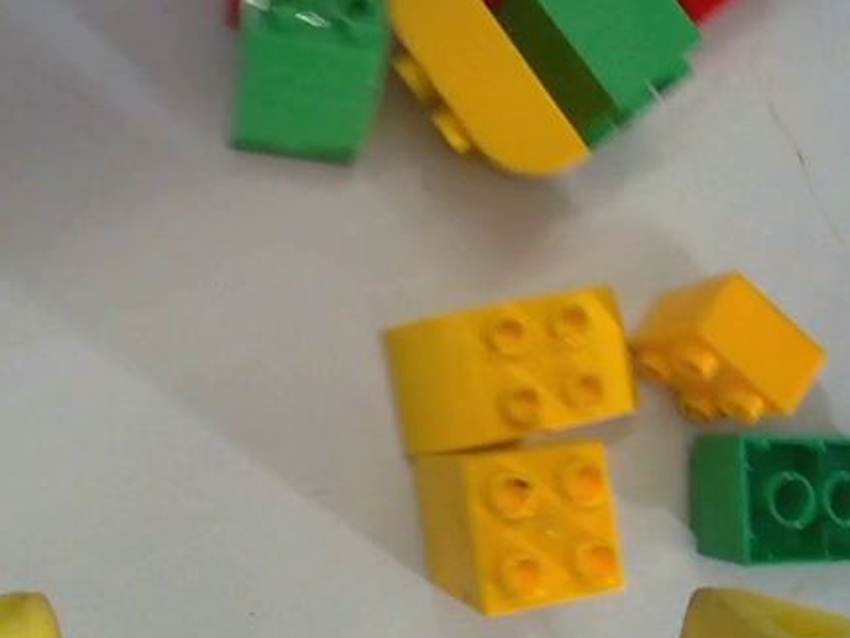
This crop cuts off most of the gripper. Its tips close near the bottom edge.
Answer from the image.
**Question:** The gripper must shift which way to line up with the green brick at (778,501), left or right?
(A) right (B) left
**Answer:** (A)

**Question:** need to line the fingers up with the yellow-orange lego at (717,343), which way, left or right?
(A) left (B) right
**Answer:** (B)

**Question:** Is the yellow brick at (520,530) leftward or rightward of the gripper?
(A) right (B) left
**Answer:** (A)

**Question:** Along the approach direction, how far is the green brick at (778,501) past the fingertips?
(A) 20 centimeters (B) 13 centimeters (C) 30 centimeters (D) 9 centimeters
**Answer:** (D)

